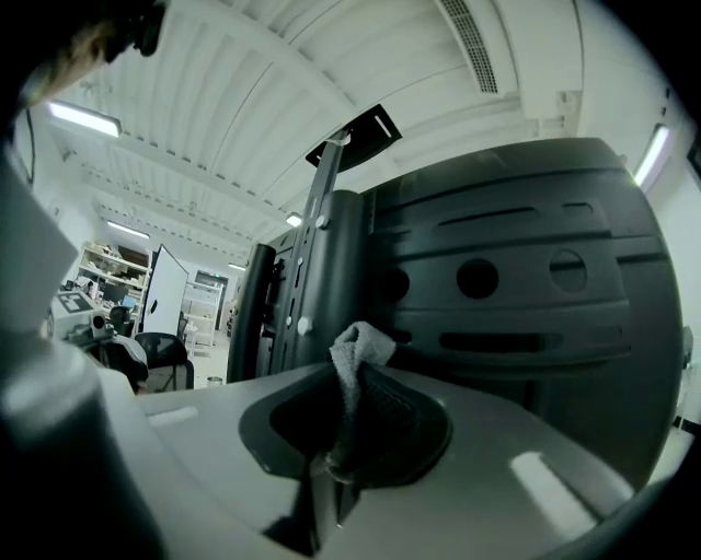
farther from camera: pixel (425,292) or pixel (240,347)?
Pixel (240,347).

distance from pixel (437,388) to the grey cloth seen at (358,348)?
Approx. 0.054 m.

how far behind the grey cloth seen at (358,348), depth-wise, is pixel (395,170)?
Approx. 1.326 m.

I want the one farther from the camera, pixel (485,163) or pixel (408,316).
Pixel (485,163).

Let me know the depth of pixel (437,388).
Approx. 0.063 m.

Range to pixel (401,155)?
Approx. 1.348 m.

